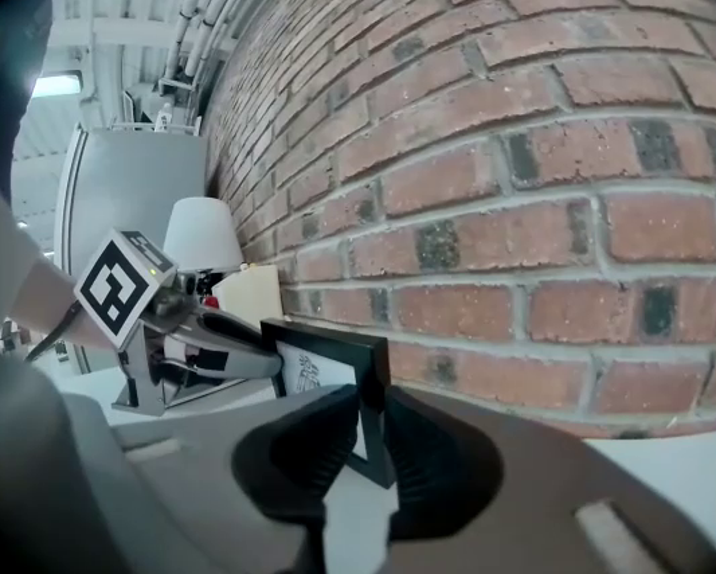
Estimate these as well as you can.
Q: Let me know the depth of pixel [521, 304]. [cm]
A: Approximately 12.5 centimetres.
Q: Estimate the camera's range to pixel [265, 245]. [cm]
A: Around 41.2 centimetres.
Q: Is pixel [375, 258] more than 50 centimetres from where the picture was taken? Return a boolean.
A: false
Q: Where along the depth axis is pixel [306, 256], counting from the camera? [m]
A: 0.305 metres from the camera.
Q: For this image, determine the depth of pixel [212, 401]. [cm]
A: Looks like 23.1 centimetres.
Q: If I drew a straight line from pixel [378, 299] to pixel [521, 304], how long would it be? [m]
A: Close to 0.139 metres.
